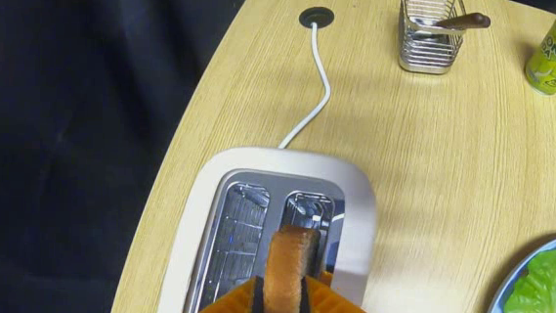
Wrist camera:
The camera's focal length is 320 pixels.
More than 7 cm between the camera and the spot at pixel x=330, y=303? Format: JSON
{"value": true}
How much distance separates the camera from the spot at pixel x=157, y=246 (centimetres)? Format: JSON
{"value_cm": 39}
Is the spot at pixel x=530, y=248 at less than 10 cm from the camera? Format: JSON
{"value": false}
